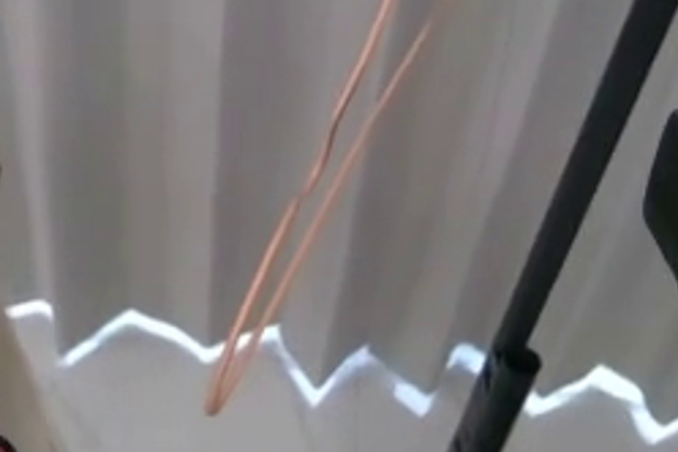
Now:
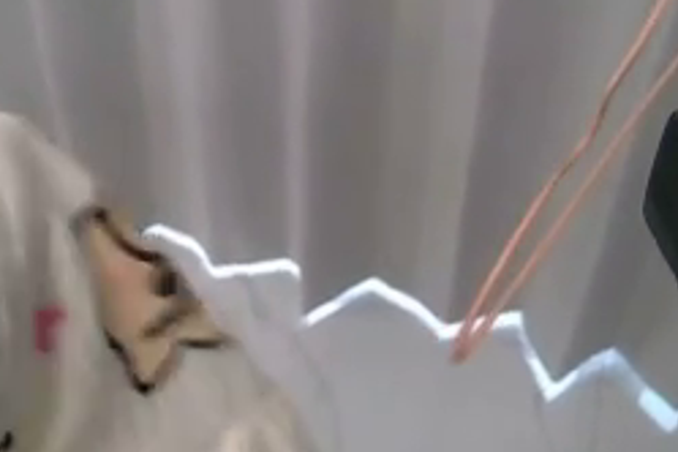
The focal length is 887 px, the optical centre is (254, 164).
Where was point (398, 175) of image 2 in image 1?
[145, 206]
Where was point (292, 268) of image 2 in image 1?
[46, 309]
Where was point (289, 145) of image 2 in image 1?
[30, 185]
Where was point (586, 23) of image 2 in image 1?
[311, 44]
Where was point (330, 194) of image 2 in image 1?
[78, 232]
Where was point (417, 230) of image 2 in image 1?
[169, 259]
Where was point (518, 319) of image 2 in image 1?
[276, 334]
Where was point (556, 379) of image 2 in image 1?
[318, 386]
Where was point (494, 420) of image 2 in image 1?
[262, 438]
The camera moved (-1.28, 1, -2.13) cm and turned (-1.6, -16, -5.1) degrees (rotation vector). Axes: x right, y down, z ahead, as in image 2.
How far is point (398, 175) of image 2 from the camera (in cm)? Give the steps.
Match in image 1: (145, 206)
Lens distortion: small
With the camera's turn undone = (145, 206) rotated by (1.6, 16, 5.1) degrees = (392, 182)
Disparity in y = 182 - 175 = 7 px, too small to triangulate
Depth by eye ≈ 135.4 cm
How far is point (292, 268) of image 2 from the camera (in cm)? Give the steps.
Match in image 1: (46, 309)
Lens distortion: small
With the camera's turn undone = (46, 309) rotated by (1.6, 16, 5.1) degrees = (287, 272)
Disparity in x = 287 - 292 = -5 px, too small to triangulate
Depth by eye ≈ 157.3 cm
